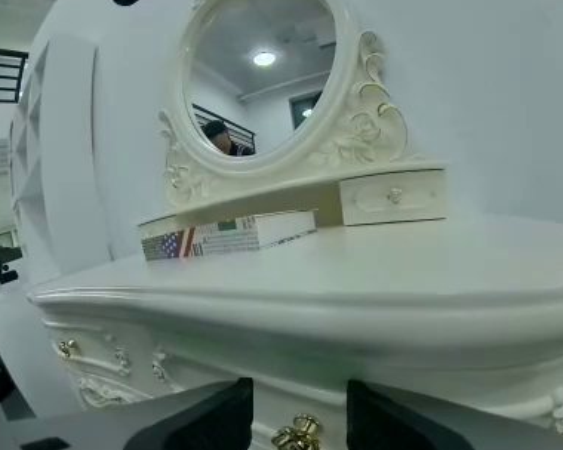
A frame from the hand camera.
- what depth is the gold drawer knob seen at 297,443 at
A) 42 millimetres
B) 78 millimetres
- B)
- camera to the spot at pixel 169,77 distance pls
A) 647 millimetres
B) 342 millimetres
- A)
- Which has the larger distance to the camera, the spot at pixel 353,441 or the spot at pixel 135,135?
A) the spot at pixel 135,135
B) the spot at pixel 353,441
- A)
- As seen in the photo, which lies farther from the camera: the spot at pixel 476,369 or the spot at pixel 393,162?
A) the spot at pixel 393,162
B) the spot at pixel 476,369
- A)
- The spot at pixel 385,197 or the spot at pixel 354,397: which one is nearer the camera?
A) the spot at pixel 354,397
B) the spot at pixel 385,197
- A)
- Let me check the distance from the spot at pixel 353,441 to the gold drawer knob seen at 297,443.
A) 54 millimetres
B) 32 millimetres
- B)
